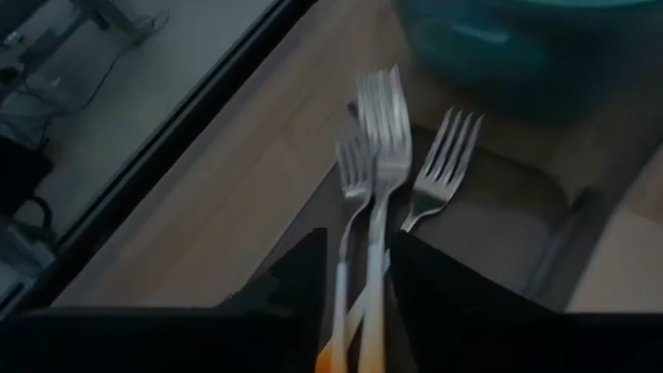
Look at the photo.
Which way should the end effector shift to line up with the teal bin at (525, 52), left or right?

Right

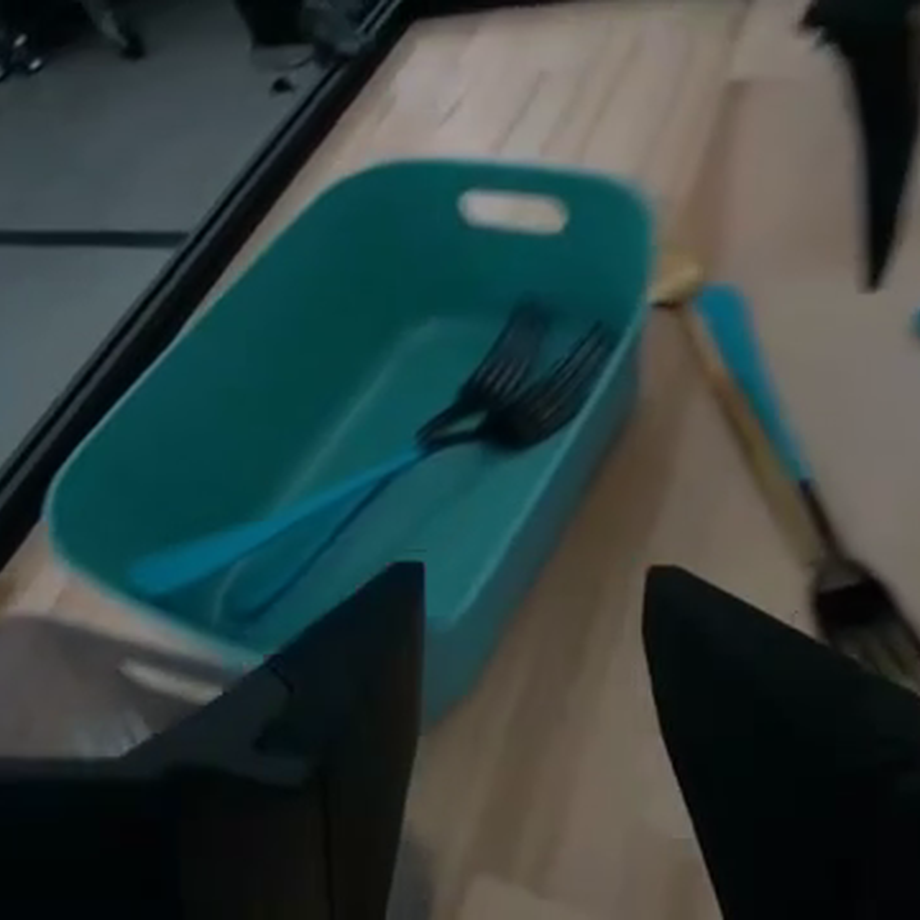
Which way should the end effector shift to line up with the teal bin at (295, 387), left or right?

Left

